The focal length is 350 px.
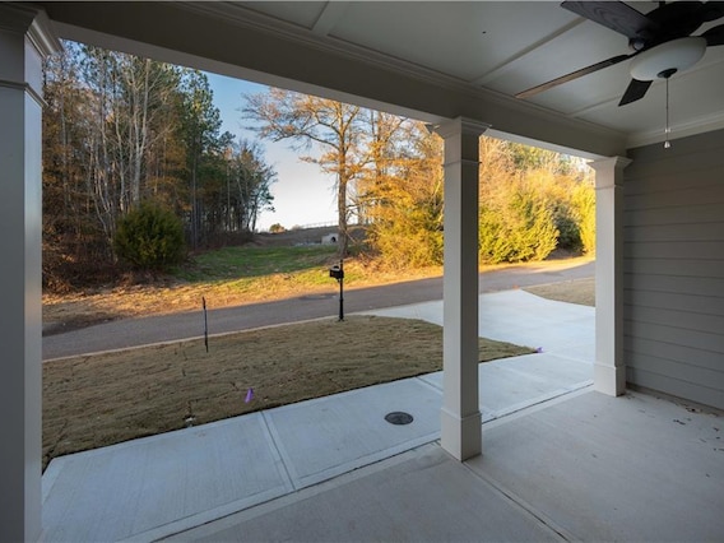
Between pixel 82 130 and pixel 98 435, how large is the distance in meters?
10.2

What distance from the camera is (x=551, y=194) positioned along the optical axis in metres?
13.1

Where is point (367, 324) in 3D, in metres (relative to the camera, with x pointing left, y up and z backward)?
(-0.11, -0.98, -6.38)

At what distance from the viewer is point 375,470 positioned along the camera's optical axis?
2.17 meters

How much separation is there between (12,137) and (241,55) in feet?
3.08

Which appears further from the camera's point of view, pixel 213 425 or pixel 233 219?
pixel 233 219

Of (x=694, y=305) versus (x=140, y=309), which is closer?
(x=694, y=305)

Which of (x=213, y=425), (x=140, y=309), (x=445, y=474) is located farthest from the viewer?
(x=140, y=309)

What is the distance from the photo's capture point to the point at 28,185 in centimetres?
131

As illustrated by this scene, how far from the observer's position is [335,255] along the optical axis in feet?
42.2

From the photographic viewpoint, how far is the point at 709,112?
2.67 meters

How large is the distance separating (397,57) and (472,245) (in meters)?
1.21

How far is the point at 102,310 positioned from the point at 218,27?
8254 mm

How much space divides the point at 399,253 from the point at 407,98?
9609 millimetres

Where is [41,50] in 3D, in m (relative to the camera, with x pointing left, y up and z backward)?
(1.30, 0.90, -1.44)

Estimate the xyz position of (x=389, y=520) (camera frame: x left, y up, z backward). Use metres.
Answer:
(-0.14, -1.28, -1.77)

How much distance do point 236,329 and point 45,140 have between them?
7.89 meters

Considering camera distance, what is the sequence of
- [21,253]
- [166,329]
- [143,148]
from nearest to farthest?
[21,253] → [166,329] → [143,148]

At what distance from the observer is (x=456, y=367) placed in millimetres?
2310

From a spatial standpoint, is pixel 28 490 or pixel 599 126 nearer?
pixel 28 490

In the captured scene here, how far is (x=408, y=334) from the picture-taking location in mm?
5593

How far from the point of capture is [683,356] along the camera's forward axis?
2995 millimetres

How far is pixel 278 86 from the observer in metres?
1.82
